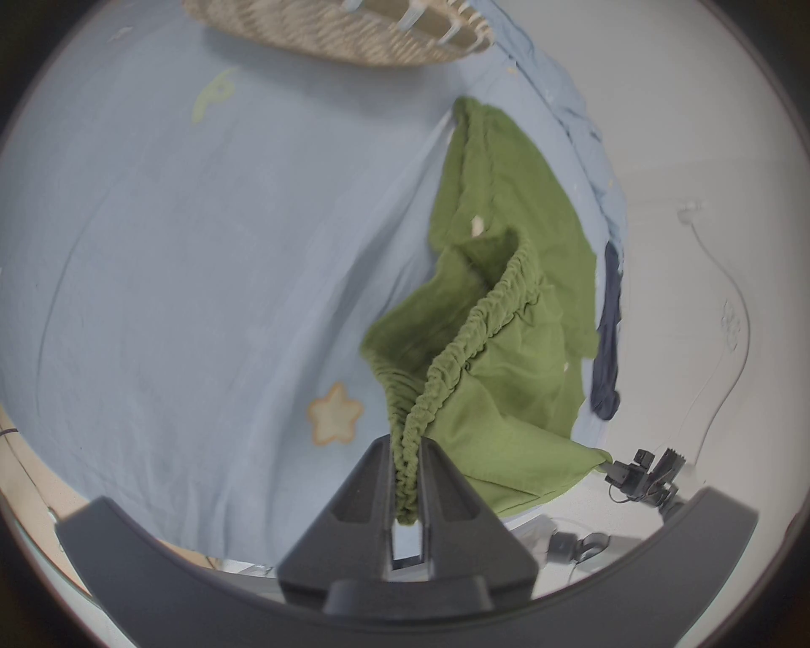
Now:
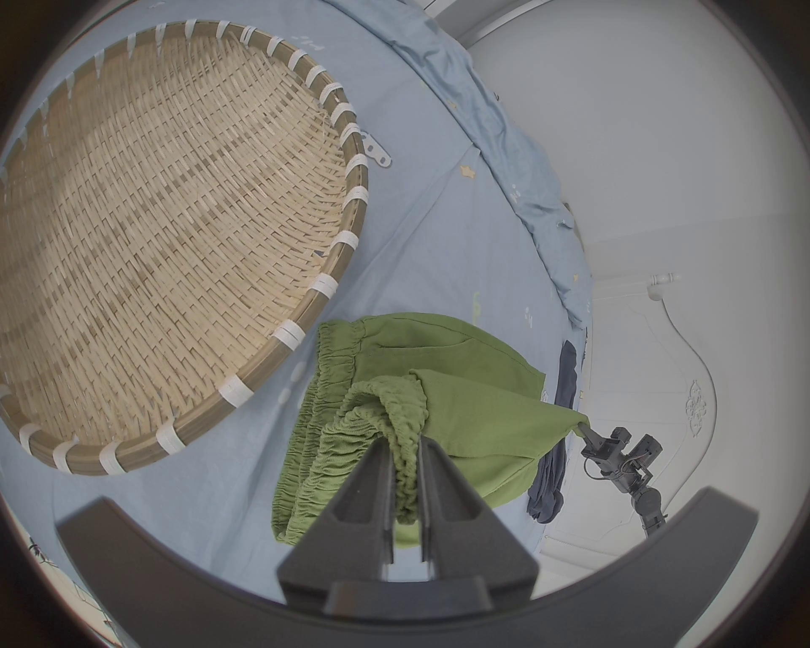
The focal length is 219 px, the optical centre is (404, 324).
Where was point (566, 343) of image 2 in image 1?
[608, 244]
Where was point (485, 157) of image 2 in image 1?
[520, 66]
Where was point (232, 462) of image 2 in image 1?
[397, 155]
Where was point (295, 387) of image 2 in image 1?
[444, 124]
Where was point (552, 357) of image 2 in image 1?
[598, 246]
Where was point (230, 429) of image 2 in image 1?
[397, 131]
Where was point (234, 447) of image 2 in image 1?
[400, 145]
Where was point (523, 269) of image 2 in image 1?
[566, 155]
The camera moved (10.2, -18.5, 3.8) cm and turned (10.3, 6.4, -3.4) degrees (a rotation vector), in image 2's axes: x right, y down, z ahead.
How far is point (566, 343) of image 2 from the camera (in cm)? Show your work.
Match in image 1: (608, 244)
Lens distortion: too large to triangulate
Estimated depth ≈ 59.5 cm
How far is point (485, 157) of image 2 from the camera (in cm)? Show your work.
Match in image 1: (520, 66)
Lens distortion: too large to triangulate
Estimated depth ≈ 37.4 cm
